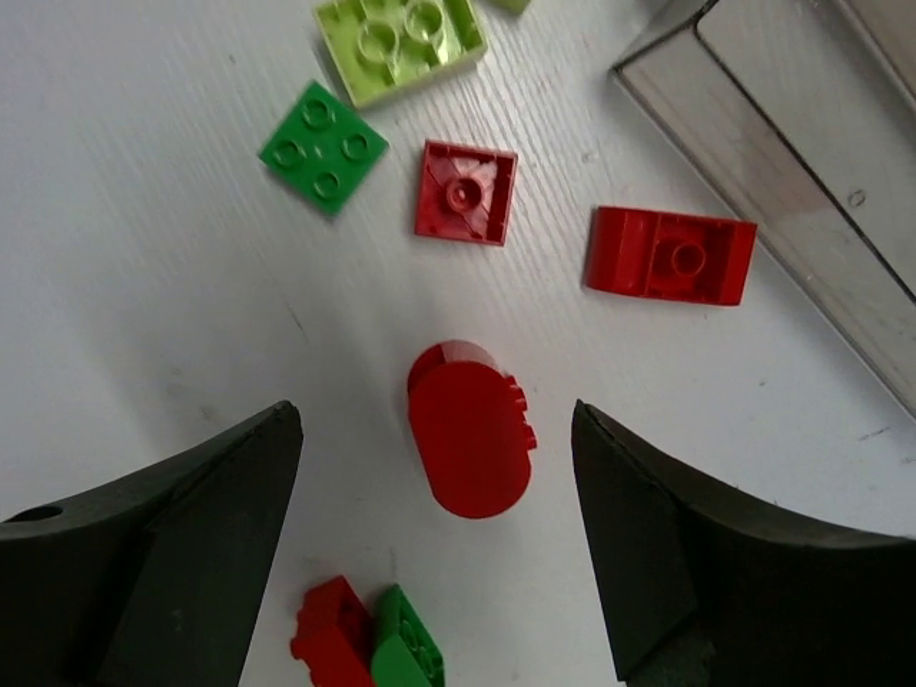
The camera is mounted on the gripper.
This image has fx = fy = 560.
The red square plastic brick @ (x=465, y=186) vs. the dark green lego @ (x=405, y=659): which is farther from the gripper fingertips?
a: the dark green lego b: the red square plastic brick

a

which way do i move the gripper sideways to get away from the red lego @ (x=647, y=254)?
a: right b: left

b

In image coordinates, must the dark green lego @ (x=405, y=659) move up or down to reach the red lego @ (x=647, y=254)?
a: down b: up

b

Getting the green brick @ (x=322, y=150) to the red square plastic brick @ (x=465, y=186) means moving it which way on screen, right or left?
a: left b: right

b

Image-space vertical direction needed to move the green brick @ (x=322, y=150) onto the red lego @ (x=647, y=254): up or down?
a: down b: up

a

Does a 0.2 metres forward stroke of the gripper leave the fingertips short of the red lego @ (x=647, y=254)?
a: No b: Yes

a

